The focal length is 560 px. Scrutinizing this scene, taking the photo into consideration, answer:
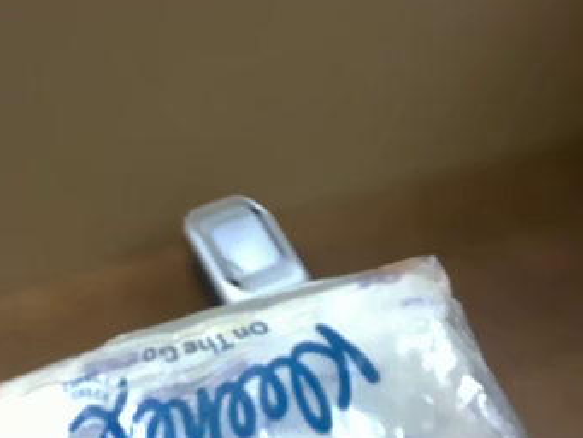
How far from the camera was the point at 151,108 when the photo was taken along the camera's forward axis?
1.687 feet

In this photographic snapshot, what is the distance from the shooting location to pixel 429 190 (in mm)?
781

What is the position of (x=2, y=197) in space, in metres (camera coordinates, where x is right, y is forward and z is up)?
(-0.271, 0.491, 0.021)

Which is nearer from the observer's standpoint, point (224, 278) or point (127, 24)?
point (127, 24)

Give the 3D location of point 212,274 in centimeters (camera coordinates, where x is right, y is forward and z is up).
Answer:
(-7.7, 52.8, -5.4)

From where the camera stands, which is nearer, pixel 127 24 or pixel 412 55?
pixel 127 24

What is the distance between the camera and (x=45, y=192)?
1.680 feet

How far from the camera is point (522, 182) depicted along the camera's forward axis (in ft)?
2.698

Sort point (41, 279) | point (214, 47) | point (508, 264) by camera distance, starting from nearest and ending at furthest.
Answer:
point (214, 47) → point (41, 279) → point (508, 264)

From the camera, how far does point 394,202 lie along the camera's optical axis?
2.469 ft

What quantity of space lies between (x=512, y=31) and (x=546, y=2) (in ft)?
0.152

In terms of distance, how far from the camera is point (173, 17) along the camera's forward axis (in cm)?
46.7

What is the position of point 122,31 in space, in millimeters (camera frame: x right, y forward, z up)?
(-140, 451, 155)

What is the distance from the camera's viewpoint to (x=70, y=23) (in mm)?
426

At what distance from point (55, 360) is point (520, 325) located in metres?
0.485

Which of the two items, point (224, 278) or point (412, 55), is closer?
point (224, 278)

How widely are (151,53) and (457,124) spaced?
1.431 feet

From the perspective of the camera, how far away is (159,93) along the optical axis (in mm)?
508

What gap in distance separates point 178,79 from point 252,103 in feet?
0.290

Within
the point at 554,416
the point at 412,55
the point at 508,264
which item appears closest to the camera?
the point at 554,416

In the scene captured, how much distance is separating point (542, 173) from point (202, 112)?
0.532 meters

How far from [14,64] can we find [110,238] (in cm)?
22.3

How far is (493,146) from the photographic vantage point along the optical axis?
83.4cm
